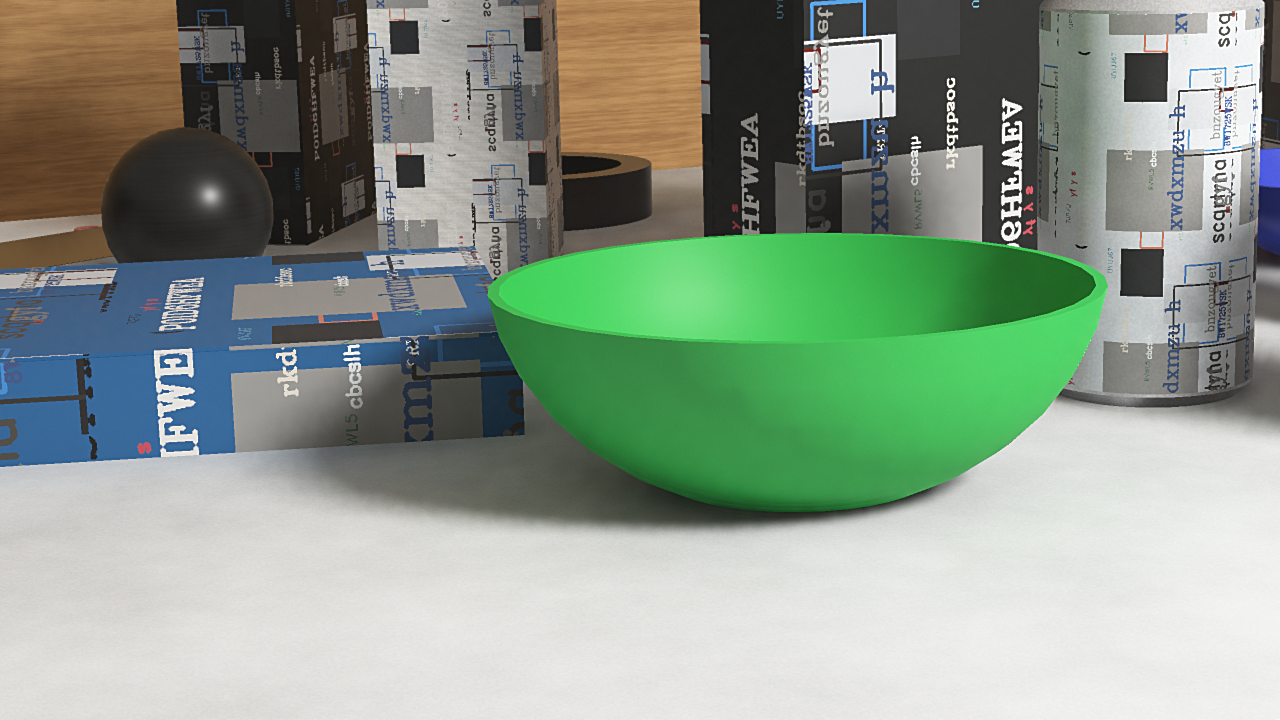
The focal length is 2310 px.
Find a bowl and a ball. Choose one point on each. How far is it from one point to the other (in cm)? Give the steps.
Bowl: at (798, 393), depth ≈ 53.9 cm
Ball: at (186, 200), depth ≈ 87.6 cm
Difference across the image ≈ 22.0 cm
Depth difference = 87.6 - 53.9 = 33.7 cm
Distance = √(difference across the image² + depth difference²) = √(22.0² + 33.7²) = 40.2 cm
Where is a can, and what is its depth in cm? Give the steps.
Position in the image: (1155, 188)
Edge pixels: (1037, 201), (1257, 204)
Size in the image = √((1257 - 1037)² + (204 - 201)²) = 220 px
Real size ≈ 6.5 cm
Distance = focal length × real size / size in the image = 2310 × 6.5 / 220 = 68.2 cm
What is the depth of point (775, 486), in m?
0.566
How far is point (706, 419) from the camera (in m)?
0.549
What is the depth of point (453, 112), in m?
0.919
